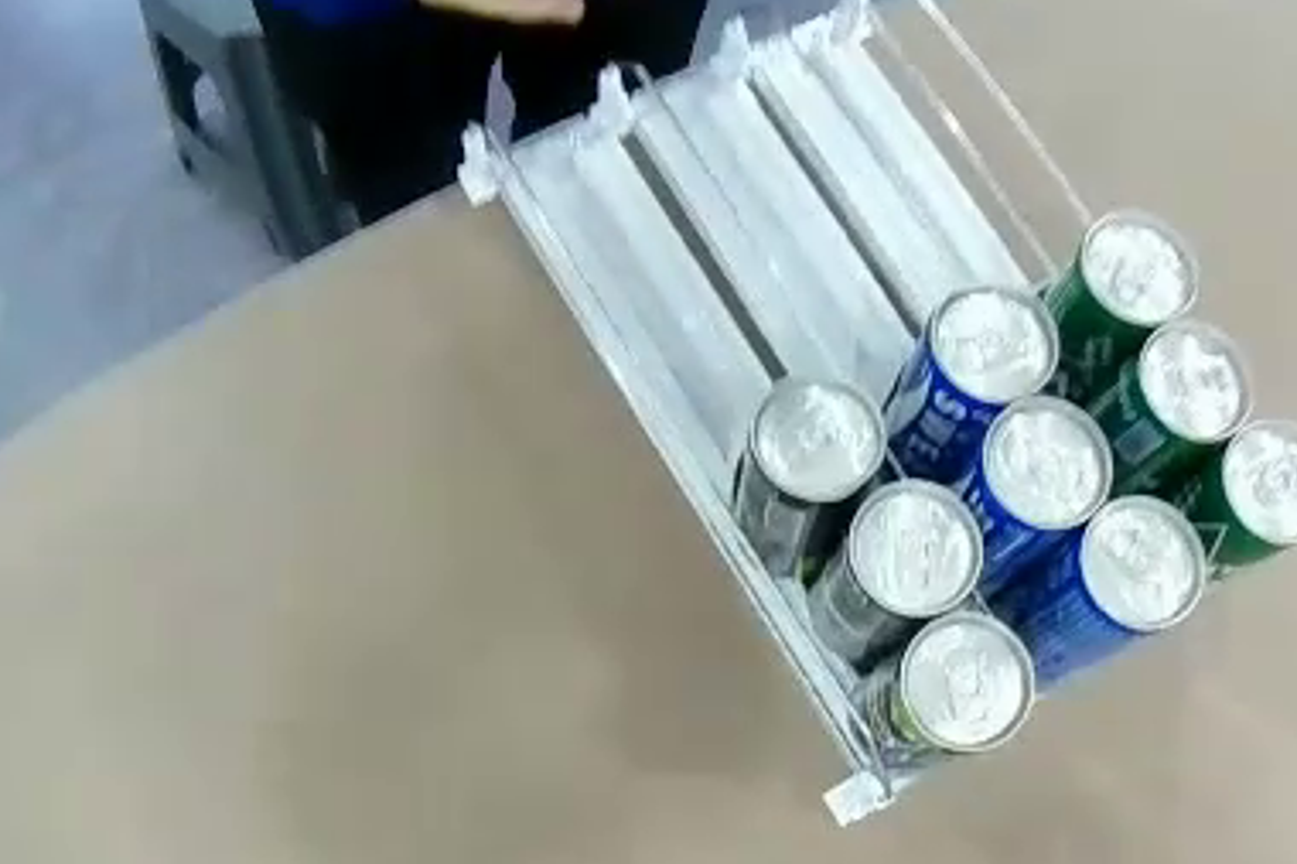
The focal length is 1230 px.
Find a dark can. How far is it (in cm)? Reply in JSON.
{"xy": [984, 353], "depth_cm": 46.3}
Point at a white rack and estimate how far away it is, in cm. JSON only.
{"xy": [759, 216], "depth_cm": 60.9}
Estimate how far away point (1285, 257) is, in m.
0.660
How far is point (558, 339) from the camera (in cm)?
58.8
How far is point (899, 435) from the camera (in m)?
0.533
